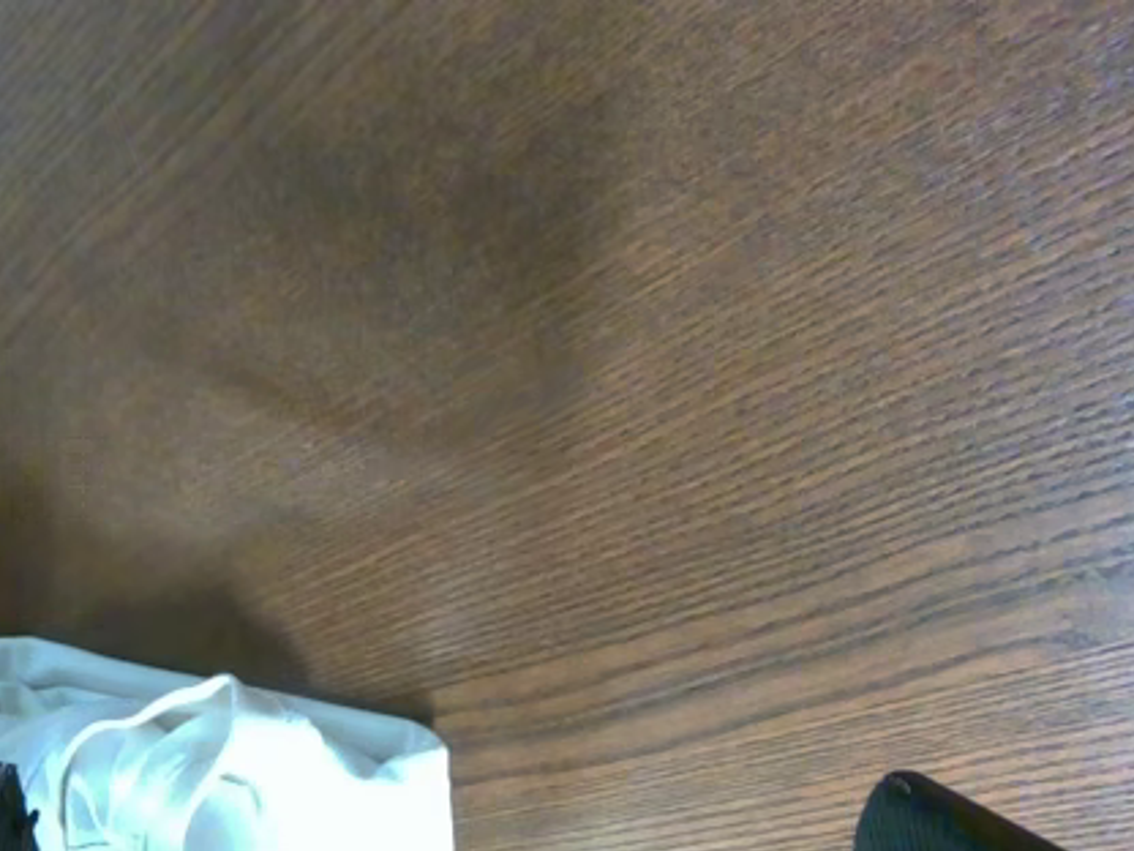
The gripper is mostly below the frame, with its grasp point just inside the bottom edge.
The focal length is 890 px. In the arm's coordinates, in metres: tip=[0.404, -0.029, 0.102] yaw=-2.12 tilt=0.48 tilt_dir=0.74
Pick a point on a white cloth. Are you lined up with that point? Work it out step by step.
White cloth: at (243, 830)
Going straight down, the gripper lands at: (678, 514)
Gap right in the image ~ -0.088 m
Gap up in the image ~ -0.081 m
Image right, in the arm's axes = (cos(yaw), sin(yaw)) = (cos(-2.12), sin(-2.12)) = (-0.522, -0.853)
Image up, in the arm's axes = (-sin(yaw), cos(yaw)) = (0.853, -0.522)
Move = gap right * image right + gap up * image up = -0.088 * (-0.522, -0.853) + (-0.081) * (0.853, -0.522) = (-0.023, 0.117) m
Goal = tip + move = (0.404, -0.029) + (-0.023, 0.117) = (0.381, 0.088) m
Length of the move = sqrt((-0.023)**2 + 0.117**2) = 0.119 m
Lined up (within 0.02 m)? 0.119 >= 0.02, so no
